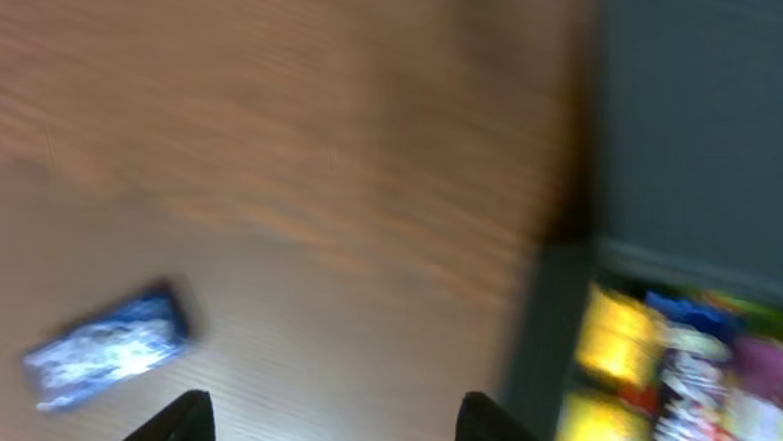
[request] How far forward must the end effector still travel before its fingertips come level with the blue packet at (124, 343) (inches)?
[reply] 5.5 in or so.
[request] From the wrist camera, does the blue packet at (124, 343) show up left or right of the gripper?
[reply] Hmm, left.
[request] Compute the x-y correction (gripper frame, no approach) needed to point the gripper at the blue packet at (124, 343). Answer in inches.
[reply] You'd move 4.5 in left and 3.5 in down.
